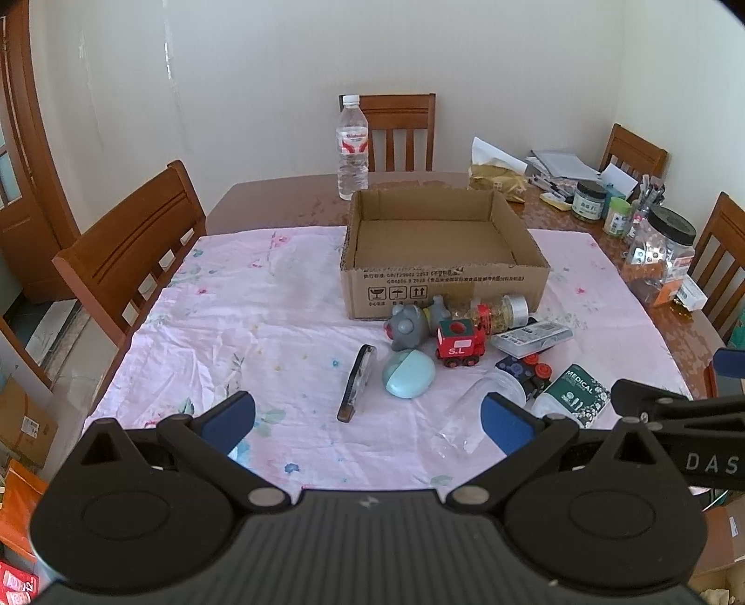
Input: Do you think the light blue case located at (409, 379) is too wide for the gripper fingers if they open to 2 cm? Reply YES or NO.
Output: YES
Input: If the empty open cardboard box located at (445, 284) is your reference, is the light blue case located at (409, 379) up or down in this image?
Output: down
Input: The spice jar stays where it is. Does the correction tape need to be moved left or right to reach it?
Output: right
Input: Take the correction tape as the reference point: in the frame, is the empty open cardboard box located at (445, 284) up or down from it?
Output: up
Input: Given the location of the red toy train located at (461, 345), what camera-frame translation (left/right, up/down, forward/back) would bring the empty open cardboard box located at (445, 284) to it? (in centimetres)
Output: right: 0.8, down: 6.6, back: 4.4
